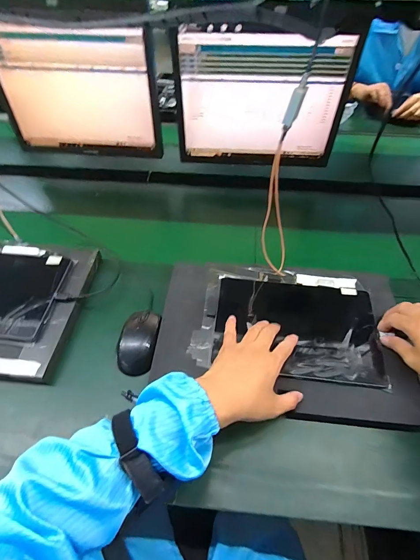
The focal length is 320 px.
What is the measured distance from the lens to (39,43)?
0.65 m

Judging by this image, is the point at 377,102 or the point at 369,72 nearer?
the point at 377,102

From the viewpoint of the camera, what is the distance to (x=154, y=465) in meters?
0.32

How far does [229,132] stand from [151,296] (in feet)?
1.46

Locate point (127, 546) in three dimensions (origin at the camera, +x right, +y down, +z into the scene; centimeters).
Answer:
(-12.6, 40.8, 48.5)

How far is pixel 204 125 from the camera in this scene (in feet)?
2.41

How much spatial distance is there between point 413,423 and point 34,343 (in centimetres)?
55.1

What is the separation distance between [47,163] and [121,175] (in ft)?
0.64

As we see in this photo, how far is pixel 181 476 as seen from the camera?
316 millimetres

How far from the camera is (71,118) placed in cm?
76.0

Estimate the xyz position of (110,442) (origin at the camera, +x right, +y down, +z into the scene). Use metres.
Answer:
(-0.099, 0.161, 0.314)

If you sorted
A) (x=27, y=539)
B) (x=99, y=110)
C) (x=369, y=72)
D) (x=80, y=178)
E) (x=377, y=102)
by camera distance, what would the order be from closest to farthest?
(x=27, y=539) < (x=99, y=110) < (x=80, y=178) < (x=377, y=102) < (x=369, y=72)

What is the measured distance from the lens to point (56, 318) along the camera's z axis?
516 millimetres

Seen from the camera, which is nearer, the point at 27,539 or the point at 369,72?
the point at 27,539

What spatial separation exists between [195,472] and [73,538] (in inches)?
4.65

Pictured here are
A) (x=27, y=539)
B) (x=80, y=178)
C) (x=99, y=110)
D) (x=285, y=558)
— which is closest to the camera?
(x=27, y=539)

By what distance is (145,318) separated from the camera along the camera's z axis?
523mm

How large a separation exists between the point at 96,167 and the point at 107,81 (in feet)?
0.76

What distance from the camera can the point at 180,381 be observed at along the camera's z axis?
36.4 centimetres

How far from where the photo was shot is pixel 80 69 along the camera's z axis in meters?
0.68

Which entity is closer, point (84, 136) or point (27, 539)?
point (27, 539)

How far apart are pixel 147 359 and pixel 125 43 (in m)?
0.62

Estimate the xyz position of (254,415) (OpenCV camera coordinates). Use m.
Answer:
(0.051, 0.155, 0.362)
